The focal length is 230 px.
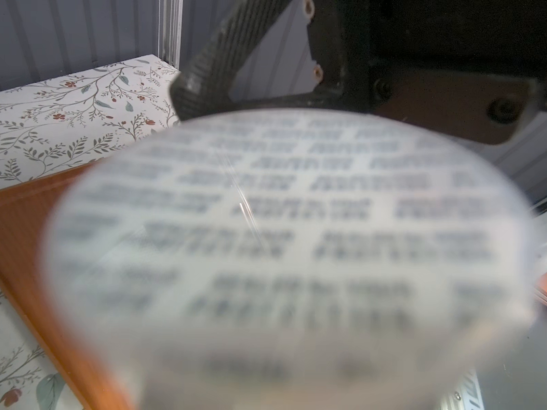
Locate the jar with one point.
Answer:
(289,248)

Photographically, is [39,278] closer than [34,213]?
Yes

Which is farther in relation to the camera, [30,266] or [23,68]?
[23,68]

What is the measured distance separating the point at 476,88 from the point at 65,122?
1.673 feet

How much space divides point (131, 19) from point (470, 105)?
68.1 cm

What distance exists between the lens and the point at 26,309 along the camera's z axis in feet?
0.753

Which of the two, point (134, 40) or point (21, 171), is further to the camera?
point (134, 40)

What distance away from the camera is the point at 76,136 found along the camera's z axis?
37.1 centimetres

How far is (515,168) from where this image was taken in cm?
52.3

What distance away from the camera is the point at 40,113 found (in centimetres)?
37.3

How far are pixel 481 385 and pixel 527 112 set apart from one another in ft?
1.641

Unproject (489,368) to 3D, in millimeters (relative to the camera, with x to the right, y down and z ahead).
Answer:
(379, 268, 387)

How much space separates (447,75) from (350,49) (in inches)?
1.33

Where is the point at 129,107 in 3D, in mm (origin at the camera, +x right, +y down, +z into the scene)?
(-276, -175, 453)

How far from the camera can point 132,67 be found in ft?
1.745

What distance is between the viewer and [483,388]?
360mm

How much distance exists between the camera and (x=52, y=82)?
16.52 inches

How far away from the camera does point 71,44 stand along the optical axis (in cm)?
43.8
